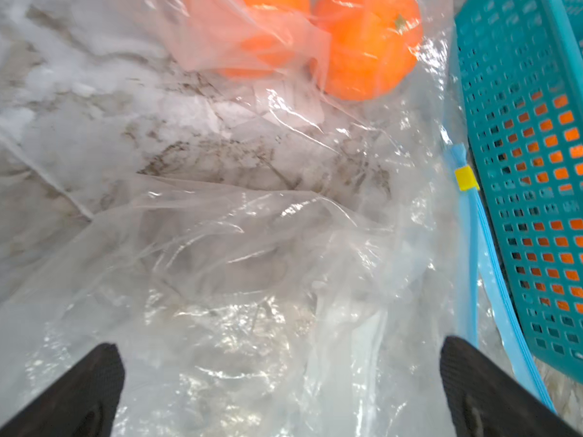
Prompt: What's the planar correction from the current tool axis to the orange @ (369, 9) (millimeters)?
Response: 51 right, 82 up

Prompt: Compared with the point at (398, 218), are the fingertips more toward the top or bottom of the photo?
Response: bottom

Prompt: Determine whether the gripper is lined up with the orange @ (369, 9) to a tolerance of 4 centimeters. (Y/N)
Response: N

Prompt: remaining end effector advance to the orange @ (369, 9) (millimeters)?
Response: 147

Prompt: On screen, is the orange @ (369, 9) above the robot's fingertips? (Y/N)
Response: Y

